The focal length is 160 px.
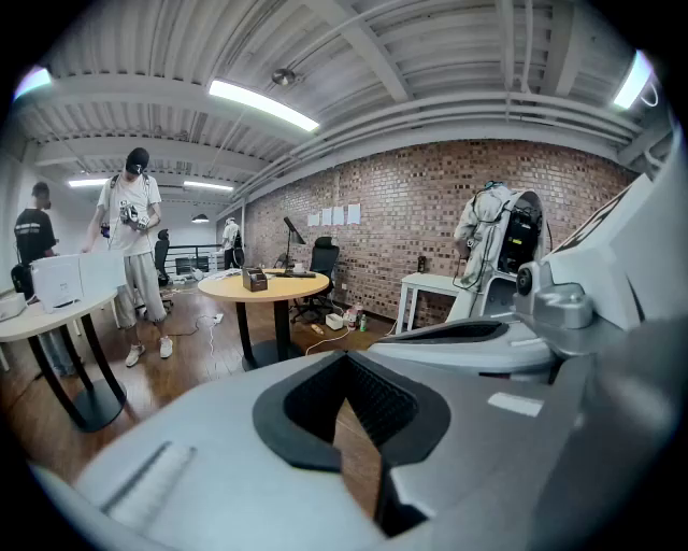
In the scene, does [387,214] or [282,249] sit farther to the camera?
[282,249]

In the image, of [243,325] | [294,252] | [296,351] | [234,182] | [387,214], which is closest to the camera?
[243,325]

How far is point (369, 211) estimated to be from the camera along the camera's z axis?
7.404 ft

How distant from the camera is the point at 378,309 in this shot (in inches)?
91.46

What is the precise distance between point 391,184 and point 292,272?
1.74 metres

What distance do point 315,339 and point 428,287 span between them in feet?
4.34

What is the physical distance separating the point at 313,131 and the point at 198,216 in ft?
14.62

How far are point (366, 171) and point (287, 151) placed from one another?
2.03 meters

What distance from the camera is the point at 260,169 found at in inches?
126.76

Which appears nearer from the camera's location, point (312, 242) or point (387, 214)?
point (387, 214)

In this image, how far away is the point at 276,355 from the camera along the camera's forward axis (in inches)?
55.91

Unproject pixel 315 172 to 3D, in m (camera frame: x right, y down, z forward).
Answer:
(-0.558, -1.970, 2.836)

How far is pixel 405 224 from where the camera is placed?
6.444ft

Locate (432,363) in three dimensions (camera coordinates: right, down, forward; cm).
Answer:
(4.4, 4.5, 6.9)

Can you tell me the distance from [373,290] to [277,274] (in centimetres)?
145.0

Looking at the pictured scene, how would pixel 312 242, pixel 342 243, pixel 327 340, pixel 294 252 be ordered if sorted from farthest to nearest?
pixel 294 252 → pixel 312 242 → pixel 342 243 → pixel 327 340

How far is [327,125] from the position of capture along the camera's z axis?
81.70 inches

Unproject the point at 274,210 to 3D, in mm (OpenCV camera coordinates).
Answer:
(-1782, -1628, 3819)

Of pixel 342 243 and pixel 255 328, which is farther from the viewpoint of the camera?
pixel 342 243

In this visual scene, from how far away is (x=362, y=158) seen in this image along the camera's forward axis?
2213 millimetres

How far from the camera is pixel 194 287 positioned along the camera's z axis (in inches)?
125.04

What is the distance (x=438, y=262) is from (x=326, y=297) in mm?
1720

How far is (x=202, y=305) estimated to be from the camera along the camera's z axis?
2.34m
